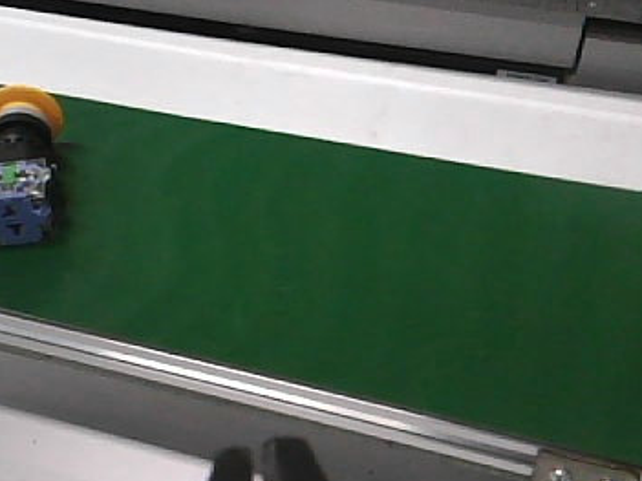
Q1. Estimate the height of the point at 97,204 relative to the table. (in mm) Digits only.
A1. 67

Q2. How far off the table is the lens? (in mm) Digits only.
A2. 333

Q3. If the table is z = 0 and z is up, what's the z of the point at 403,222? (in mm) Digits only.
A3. 67

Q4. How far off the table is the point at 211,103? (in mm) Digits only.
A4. 0

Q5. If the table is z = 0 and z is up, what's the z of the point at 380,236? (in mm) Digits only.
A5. 66

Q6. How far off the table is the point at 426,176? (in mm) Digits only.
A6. 67

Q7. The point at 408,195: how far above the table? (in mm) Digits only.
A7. 67

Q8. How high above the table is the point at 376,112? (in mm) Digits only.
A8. 0

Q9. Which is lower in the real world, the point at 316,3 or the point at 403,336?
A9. point at 316,3

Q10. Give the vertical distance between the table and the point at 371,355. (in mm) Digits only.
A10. 66

